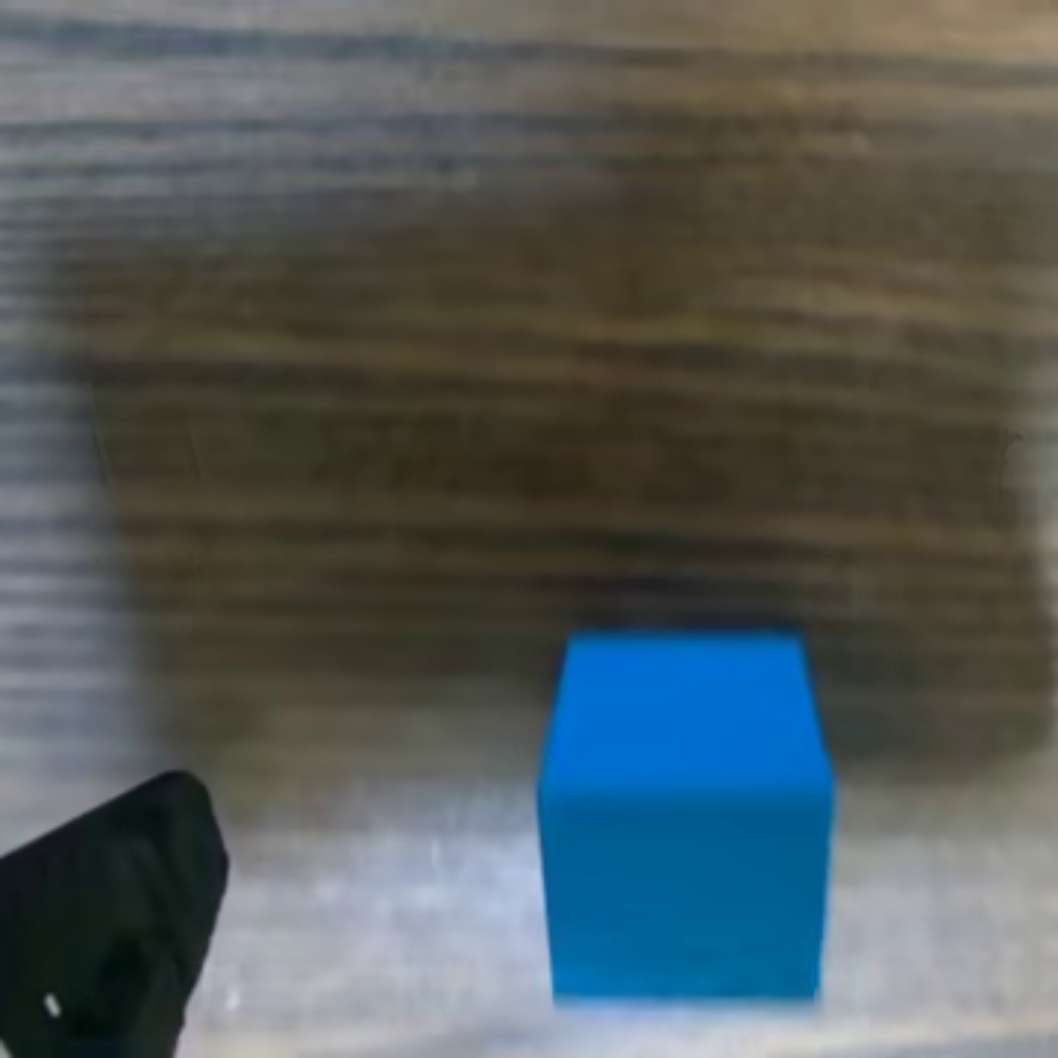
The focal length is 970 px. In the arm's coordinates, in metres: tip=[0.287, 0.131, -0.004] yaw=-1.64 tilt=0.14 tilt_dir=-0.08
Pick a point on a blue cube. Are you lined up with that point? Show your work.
Blue cube: at (686, 794)
Where the gripper would land: (671, 834)
Error right in the picture ≈ 0.001 m
Error up in the picture ≈ 0.014 m
Picture right, in the arm's axes = (cos(yaw), sin(yaw)) = (cos(-1.64), sin(-1.64)) = (-0.069, -0.998)
Picture up, in the arm's axes = (-sin(yaw), cos(yaw)) = (0.998, -0.069)
Move = error right × picture right + error up × picture up = 0.001 × (-0.069, -0.998) + 0.014 × (0.998, -0.069) = (0.014, -0.002) m
Target = tip + move = (0.287, 0.131) + (0.014, -0.002) = (0.301, 0.129) m
Length of the move = √(0.014² + (-0.002)²) = 0.014 m
Lined up (within 0.02 m)? 0.014 < 0.02, so yes
